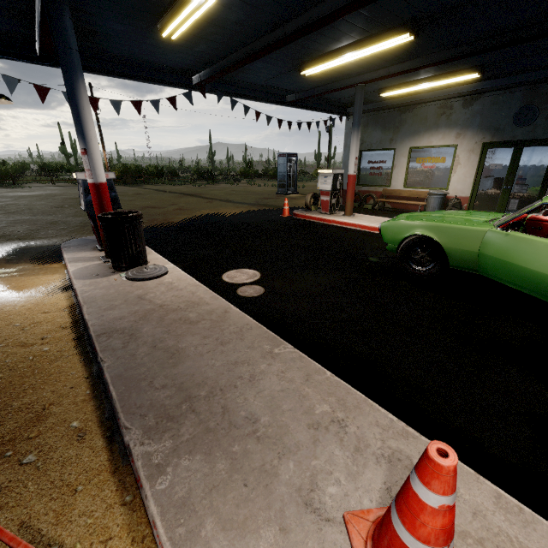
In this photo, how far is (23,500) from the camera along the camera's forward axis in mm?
1549

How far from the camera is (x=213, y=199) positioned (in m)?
15.9

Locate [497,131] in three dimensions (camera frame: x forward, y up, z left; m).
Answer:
(8.84, 4.60, -7.20)

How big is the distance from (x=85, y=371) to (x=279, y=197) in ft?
53.7

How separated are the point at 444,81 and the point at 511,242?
23.4ft

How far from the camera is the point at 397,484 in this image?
1474mm

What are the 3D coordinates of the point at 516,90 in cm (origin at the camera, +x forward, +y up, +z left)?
(828, 555, -734)

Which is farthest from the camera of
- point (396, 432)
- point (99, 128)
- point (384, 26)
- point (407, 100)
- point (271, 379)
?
point (99, 128)

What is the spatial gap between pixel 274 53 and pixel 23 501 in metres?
8.25

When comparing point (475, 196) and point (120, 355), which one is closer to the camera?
point (120, 355)

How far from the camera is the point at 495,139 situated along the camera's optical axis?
8922mm

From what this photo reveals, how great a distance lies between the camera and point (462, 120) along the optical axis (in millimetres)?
9461

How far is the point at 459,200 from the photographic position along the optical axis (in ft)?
32.4

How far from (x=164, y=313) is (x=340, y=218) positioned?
7231 mm

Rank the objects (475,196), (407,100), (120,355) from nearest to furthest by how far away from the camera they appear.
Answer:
(120,355), (475,196), (407,100)

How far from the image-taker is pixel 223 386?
84.3 inches

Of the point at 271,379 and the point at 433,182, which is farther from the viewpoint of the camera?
the point at 433,182

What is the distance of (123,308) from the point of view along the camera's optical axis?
3344 mm

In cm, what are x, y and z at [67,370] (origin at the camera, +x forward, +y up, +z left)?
(262, -92, 198)

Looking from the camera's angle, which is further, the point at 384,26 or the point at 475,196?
the point at 475,196

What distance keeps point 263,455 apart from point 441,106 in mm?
12438

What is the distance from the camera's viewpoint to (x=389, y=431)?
1771 mm

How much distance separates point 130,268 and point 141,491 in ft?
12.3
